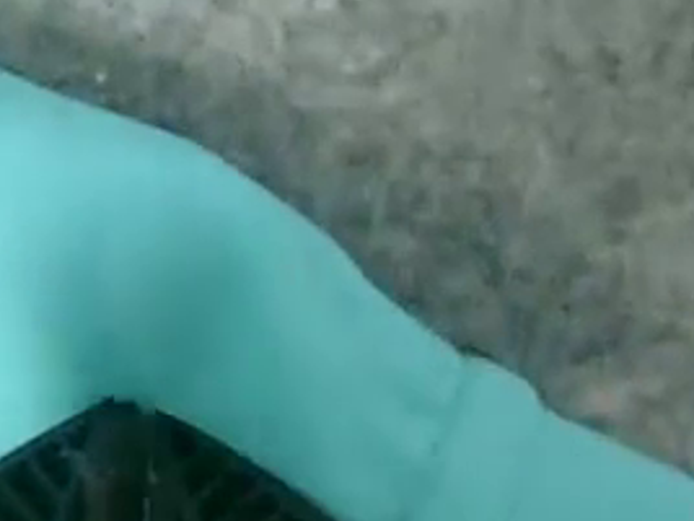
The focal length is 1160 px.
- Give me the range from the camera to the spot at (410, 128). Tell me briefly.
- Approximately 13 centimetres.
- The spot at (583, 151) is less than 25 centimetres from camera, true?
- yep
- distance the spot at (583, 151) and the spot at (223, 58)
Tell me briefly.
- Around 4 centimetres.
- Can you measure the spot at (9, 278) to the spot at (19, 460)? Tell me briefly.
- Roughly 2 centimetres in a straight line.
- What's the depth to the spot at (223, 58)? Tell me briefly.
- Maybe 12 centimetres.
